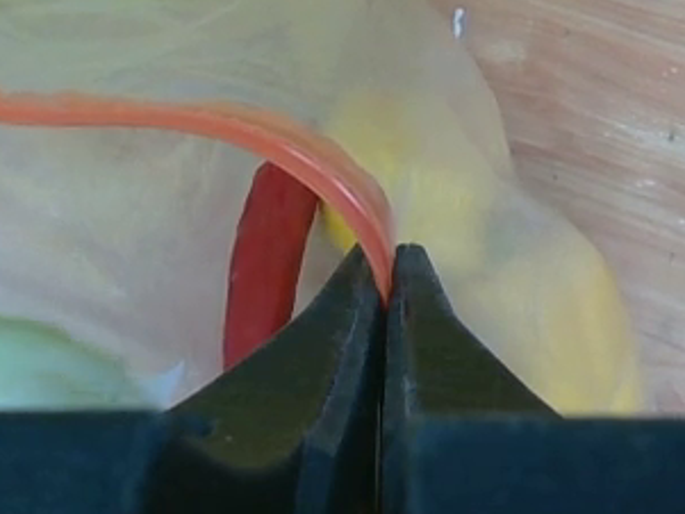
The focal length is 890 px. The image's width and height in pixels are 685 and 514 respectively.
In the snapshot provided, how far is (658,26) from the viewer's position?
0.389 m

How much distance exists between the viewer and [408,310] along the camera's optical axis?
0.367 ft

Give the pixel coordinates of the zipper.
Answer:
(117, 114)

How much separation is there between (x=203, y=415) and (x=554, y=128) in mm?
334

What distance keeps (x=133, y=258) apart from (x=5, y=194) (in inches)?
2.51

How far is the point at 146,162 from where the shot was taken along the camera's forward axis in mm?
400

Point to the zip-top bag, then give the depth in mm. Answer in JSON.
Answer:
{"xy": [94, 237], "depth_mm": 399}

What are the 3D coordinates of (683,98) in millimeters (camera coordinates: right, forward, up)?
(156, 387, 72)

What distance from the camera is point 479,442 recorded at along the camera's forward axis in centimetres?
3.4

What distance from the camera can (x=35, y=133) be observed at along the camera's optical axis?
40.9cm

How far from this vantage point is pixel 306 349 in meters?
0.100

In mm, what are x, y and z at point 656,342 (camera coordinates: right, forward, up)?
(137, 382, -37)

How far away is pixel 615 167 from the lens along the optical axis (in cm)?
38.7

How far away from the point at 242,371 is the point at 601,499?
6.5cm

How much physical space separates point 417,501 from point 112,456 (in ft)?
0.037

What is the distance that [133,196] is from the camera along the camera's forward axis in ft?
1.310
